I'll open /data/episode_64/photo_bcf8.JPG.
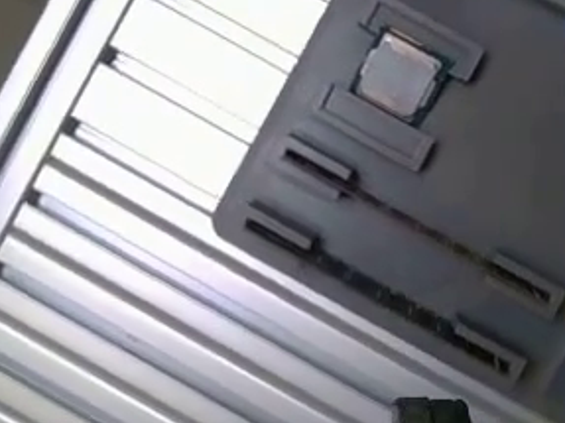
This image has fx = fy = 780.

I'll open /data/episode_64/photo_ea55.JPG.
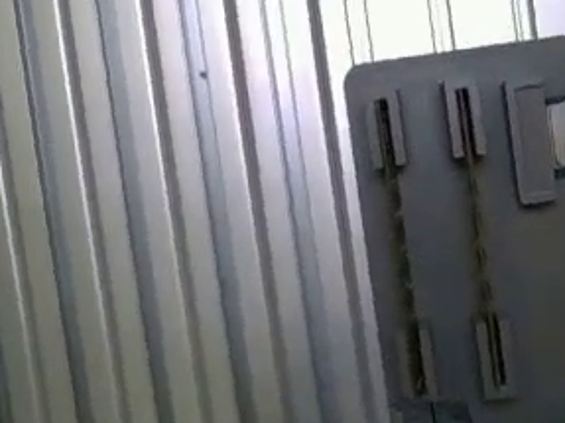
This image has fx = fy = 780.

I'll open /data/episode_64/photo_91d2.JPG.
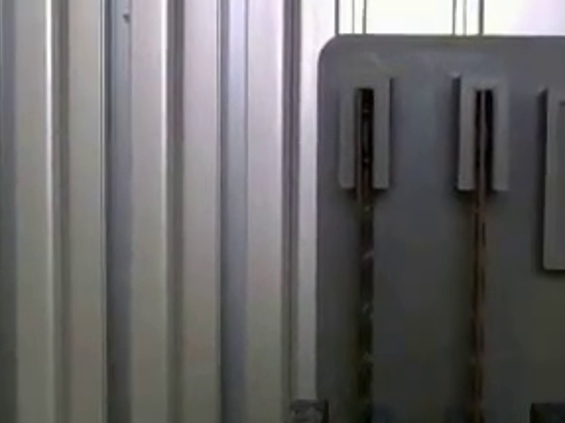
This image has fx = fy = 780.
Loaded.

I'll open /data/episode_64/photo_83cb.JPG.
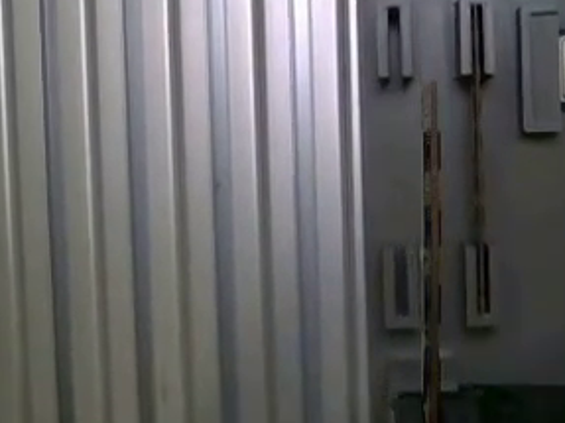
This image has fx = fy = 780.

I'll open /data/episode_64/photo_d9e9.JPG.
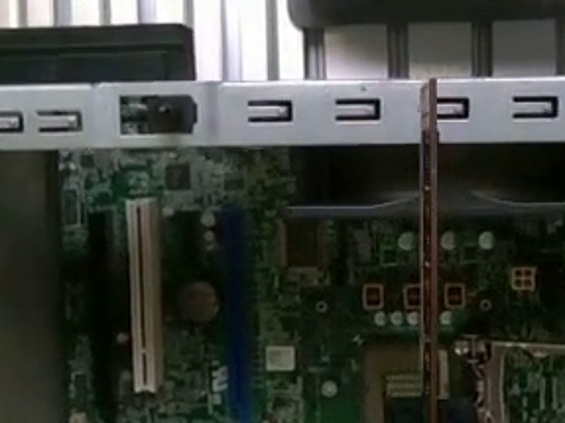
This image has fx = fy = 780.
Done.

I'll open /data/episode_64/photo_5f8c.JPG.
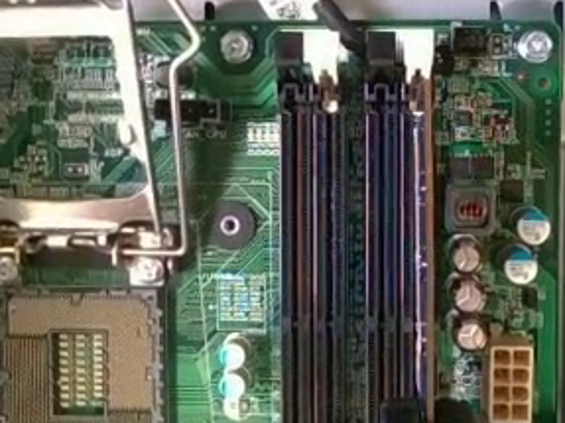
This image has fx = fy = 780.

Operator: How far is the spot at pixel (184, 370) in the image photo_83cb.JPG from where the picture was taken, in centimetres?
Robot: 38.0
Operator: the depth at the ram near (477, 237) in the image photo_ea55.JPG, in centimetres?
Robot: 35.6
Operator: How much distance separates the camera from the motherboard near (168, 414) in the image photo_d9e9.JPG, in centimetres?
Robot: 37.4
